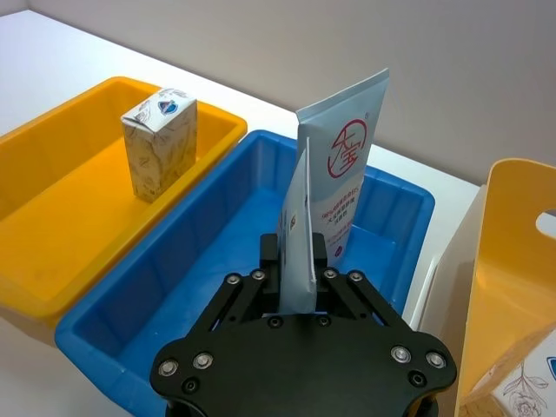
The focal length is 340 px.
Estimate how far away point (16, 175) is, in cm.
32.0
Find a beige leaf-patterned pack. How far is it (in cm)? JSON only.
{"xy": [158, 143], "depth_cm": 27.0}
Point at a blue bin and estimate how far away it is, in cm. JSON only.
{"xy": [201, 270], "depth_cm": 29.2}
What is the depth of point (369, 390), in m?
0.103
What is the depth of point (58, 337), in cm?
18.7
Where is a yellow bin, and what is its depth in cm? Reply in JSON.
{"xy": [52, 218], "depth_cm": 32.3}
